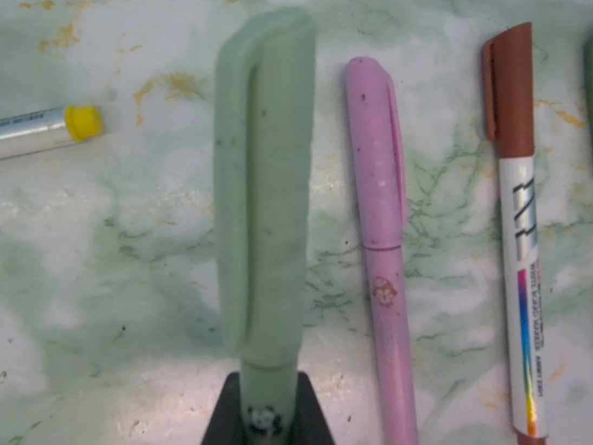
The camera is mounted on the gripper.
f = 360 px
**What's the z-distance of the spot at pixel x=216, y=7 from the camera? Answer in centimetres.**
about 10.8 cm

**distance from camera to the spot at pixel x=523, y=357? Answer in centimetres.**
about 13.8 cm

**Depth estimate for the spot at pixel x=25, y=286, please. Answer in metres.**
about 0.109 m

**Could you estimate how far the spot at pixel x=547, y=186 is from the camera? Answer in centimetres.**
about 13.9 cm

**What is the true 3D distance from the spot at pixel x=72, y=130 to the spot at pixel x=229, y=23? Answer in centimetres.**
about 5.7 cm

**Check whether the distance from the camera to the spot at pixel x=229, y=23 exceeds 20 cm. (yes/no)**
no

